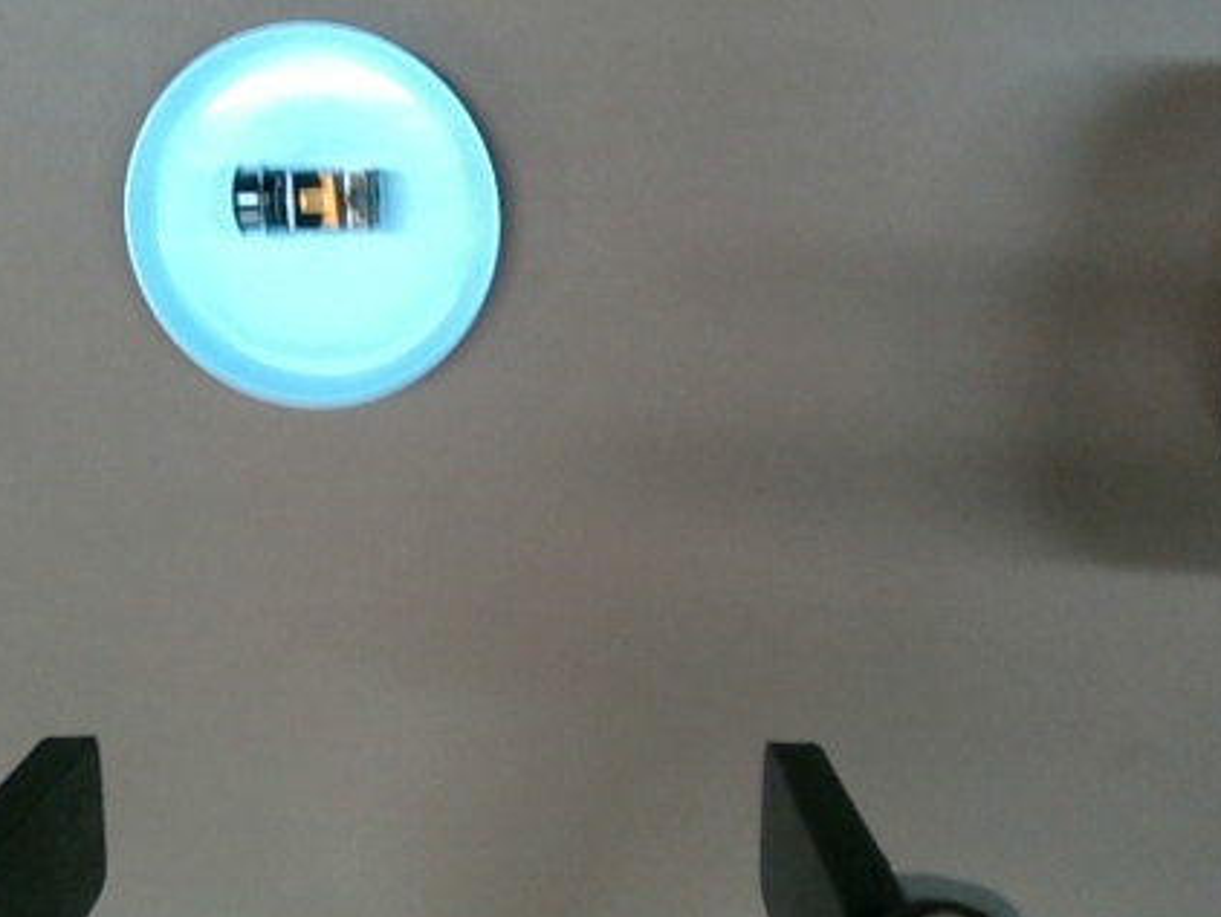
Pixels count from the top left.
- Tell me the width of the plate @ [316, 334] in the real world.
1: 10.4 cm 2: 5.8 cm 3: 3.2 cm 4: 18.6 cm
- 4: 18.6 cm
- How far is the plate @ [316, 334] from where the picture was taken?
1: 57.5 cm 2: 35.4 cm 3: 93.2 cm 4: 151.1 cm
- 1: 57.5 cm
